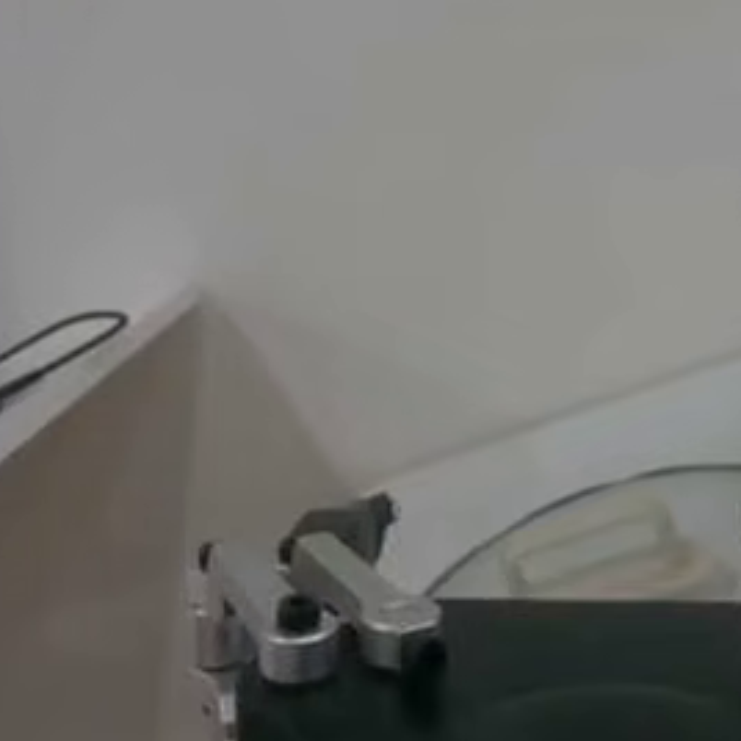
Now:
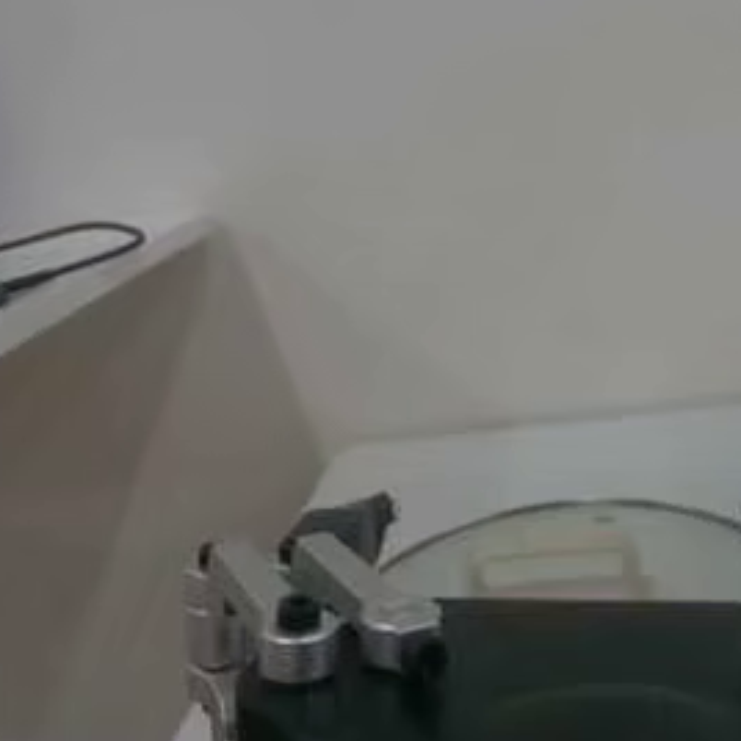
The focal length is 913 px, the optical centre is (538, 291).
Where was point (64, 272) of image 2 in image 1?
[53, 368]
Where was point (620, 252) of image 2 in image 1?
[602, 230]
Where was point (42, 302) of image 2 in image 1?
[35, 401]
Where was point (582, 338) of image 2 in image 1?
[583, 324]
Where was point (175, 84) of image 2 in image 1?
[131, 165]
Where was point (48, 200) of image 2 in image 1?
[34, 307]
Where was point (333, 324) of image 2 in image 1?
[337, 366]
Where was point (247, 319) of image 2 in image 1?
[252, 379]
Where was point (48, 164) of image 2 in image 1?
[26, 272]
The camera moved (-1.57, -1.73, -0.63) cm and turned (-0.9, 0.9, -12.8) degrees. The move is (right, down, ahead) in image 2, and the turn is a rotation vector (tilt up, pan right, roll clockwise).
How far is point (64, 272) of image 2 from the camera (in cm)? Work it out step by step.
In image 1: (53, 368)
Lens distortion: small
With the camera's turn undone = (53, 368) rotated by (0.9, -0.9, 12.8) degrees = (31, 242)
Disparity in x = 31 - 64 = -33 px
Pixels from centre = 31 - 538 = -507 px
Depth = (focal length * move right - pixels from centre * move ahead) / disparity = (913 * (-1.57) - (-507) * (-0.63)) / (-33) = (-1433.41 - 319.41) / (-33) = -1752.82 / (-33) = 53.1 cm
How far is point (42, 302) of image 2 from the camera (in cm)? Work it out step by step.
In image 1: (35, 401)
Lens distortion: small
With the camera's turn undone = (35, 401) rotated by (0.9, -0.9, 12.8) degrees = (6, 271)
Disparity in x = 6 - 42 = -36 px
Pixels from centre = 6 - 538 = -532 px
Depth = (focal length * move right - pixels from centre * move ahead) / disparity = (913 * (-1.57) - (-532) * (-0.63)) / (-36) = (-1433.41 - 335.16) / (-36) = -1768.57 / (-36) = 49.1 cm
